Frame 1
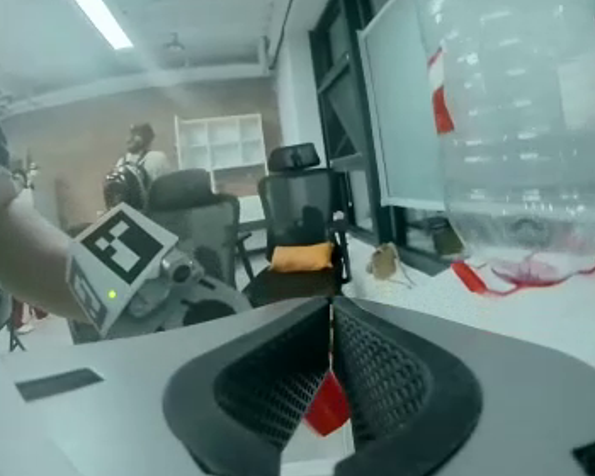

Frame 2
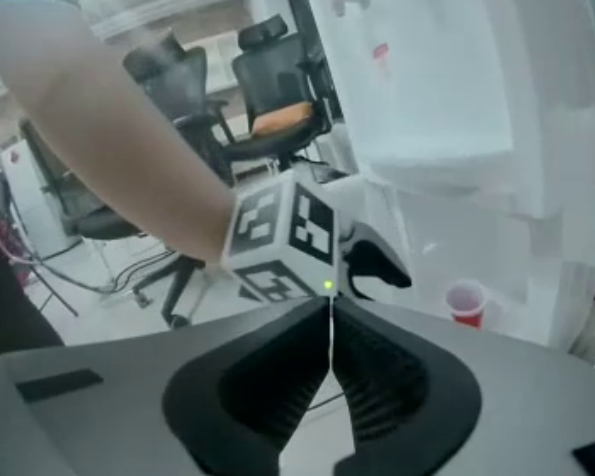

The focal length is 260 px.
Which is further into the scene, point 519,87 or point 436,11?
point 436,11
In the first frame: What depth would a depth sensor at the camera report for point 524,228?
about 20.2 centimeters
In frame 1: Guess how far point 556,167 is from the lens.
about 15.1 centimeters
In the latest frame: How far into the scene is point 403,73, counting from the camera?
about 23.4 centimeters
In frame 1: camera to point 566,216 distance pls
about 16.2 centimeters
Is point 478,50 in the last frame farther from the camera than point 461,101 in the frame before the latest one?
no
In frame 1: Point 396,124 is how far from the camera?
about 134.2 centimeters
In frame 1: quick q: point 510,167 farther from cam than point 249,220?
no
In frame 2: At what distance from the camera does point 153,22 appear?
about 241.3 centimeters
